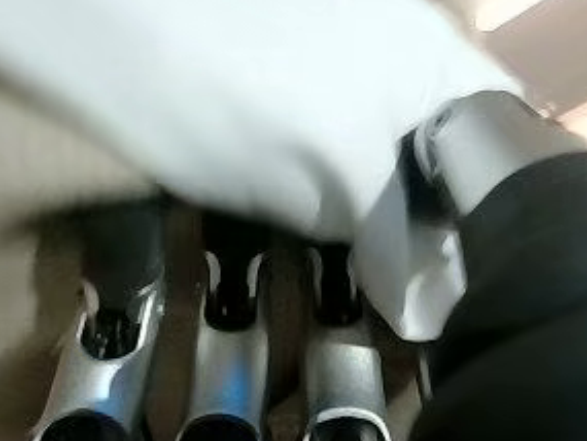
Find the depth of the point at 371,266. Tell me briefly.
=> Looks like 4.7 inches.
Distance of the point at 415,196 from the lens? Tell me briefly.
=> It's 4.6 inches away.
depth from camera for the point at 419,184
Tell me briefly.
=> Looks like 4.6 inches.
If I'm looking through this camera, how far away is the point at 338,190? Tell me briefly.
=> 4.3 inches from the camera.
